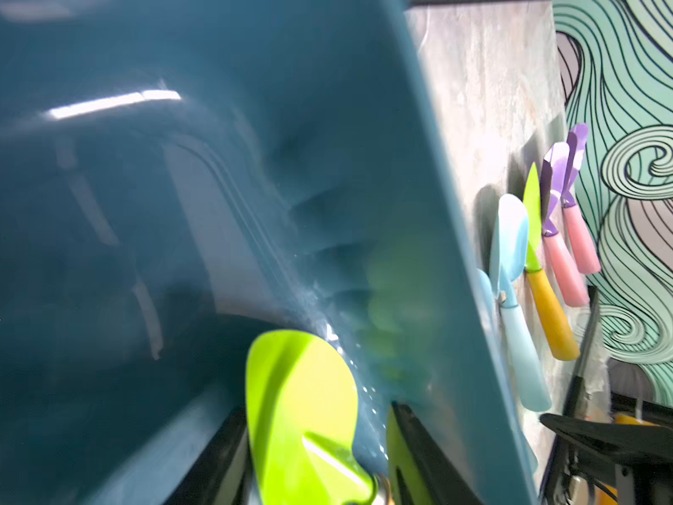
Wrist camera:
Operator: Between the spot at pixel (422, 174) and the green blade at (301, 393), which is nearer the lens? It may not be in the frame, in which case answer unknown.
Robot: The spot at pixel (422, 174).
